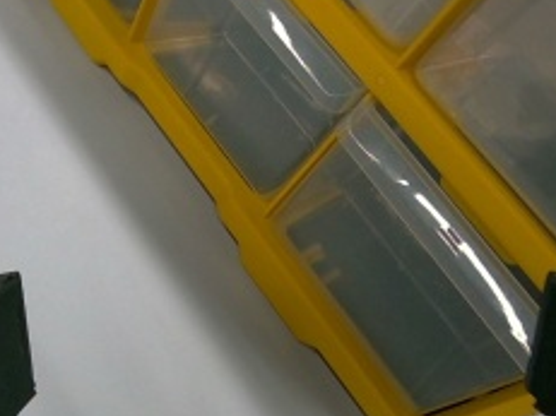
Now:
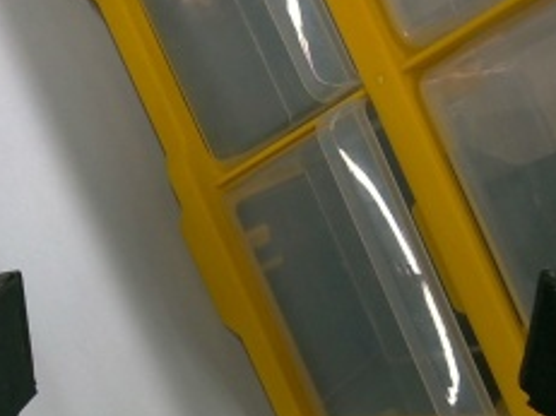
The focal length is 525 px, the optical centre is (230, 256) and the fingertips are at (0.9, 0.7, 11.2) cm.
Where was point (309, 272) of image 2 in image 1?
[366, 273]
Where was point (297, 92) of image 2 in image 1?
[314, 116]
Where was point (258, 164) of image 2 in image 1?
[296, 186]
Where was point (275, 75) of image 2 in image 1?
[294, 112]
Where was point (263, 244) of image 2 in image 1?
[319, 260]
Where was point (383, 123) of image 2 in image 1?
[394, 115]
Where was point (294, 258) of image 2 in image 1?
[351, 268]
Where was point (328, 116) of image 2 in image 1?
[345, 123]
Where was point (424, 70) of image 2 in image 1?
[417, 62]
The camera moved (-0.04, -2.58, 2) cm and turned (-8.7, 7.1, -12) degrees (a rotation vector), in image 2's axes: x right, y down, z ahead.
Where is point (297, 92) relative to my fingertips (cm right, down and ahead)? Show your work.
Same point in image 1: (314, 116)
Lens distortion: small
Corrected for the turn = (314, 116) rotated by (8.7, -7.1, 12) degrees = (288, 45)
Parallax in y = 45 − 92 = -47 px
Pixels from centre = 45 − 256 = -211 px
Depth = (focal length × move down − pixels from centre × move ahead) ÷ parallax = (525 × (-2.58) − (-211) × 2) ÷ (-47) = (-1354.5 − (-422)) ÷ (-47) = -932.5 ÷ (-47) = 19.8 cm
Right of the camera = (x − centre x) × depth ÷ focal length = (297 − 230) × 19.8 ÷ 525 = 2.5 cm
Down from the camera = (y − centre y) × depth ÷ focal length = (92 − 256) × 19.8 ÷ 525 = -6.2 cm
From the fingertips = (right, down, depth) − fingertips = (2.5, -6.2, 19.8) − (0.9, 0.7, 11.2) = (1.6, -6.9, 8.6) cm
Is that point where the fingertips would close? no
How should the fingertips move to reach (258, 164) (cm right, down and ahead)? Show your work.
Same point in image 1: (296, 186)
Lens distortion: small
Corrected for the turn = (296, 186) rotated by (8.7, -7.1, 12) degrees = (254, 113)
Parallax in y = 113 − 164 = -51 px
Pixels from centre = 113 − 256 = -143 px
Depth = (focal length × move down − pixels from centre × move ahead) ÷ parallax = (525 × (-2.58) − (-143) × 2) ÷ (-51) = (-1354.5 − (-286)) ÷ (-51) = -1068.5 ÷ (-51) = 21.0 cm
Right of the camera = (x − centre x) × depth ÷ focal length = (258 − 230) × 21.0 ÷ 525 = 1.1 cm
Down from the camera = (y − centre y) × depth ÷ focal length = (164 − 256) × 21.0 ÷ 525 = -3.7 cm
From the fingertips = (right, down, depth) − fingertips = (1.1, -3.7, 21.0) − (0.9, 0.7, 11.2) = (0.2, -4.4, 9.8) cm
Is that point where the fingertips would close? no
